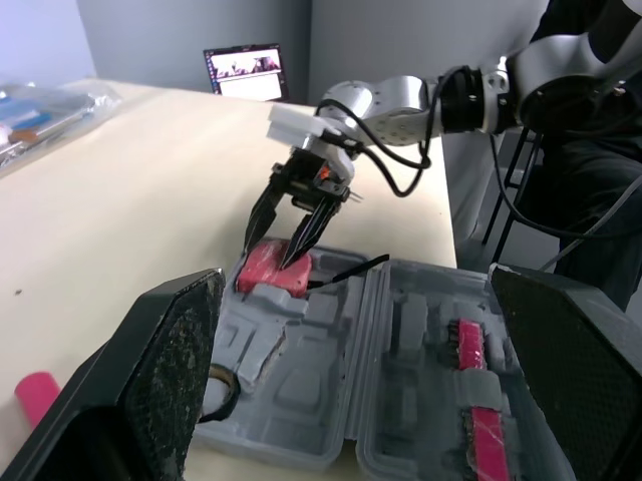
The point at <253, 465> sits 22.0 cm from the camera.
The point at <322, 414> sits 23.8 cm from the camera.
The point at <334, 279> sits 34.3 cm from the camera.
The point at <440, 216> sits 46.2 cm from the camera.
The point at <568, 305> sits 7.2 cm from the camera.
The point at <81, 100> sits 63.0 cm from the camera.
